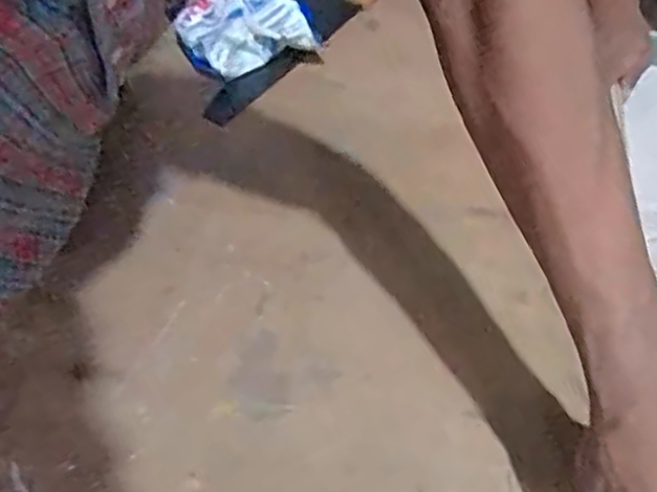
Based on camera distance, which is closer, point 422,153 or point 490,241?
point 490,241

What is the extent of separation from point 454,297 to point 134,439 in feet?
0.877

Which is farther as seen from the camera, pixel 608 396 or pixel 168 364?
pixel 168 364

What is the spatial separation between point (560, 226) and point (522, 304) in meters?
0.230

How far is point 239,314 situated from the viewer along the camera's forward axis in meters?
0.559

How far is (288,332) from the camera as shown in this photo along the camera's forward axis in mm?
549

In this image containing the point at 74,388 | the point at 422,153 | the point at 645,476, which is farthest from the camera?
the point at 422,153

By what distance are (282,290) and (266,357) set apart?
6.7cm

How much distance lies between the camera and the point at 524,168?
13.99 inches

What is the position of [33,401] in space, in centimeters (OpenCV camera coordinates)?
(-20.5, 11.1, 50.6)

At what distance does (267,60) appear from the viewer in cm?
79.8

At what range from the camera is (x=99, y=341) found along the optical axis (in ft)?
1.768

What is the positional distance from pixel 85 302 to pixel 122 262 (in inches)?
1.78

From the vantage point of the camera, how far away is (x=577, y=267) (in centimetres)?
35.1

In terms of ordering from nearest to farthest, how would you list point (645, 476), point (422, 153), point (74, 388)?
point (645, 476)
point (74, 388)
point (422, 153)

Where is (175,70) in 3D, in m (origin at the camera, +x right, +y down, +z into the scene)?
(-0.161, -0.183, 0.808)

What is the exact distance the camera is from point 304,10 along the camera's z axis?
0.819 meters

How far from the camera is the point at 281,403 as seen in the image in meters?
0.505

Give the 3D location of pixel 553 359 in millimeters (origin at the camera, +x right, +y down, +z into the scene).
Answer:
(175, 89, 528)

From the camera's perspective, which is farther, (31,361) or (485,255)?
(485,255)

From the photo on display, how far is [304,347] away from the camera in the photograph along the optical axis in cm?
53.9

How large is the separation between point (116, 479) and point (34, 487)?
0.051m

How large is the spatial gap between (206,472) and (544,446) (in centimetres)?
23.4
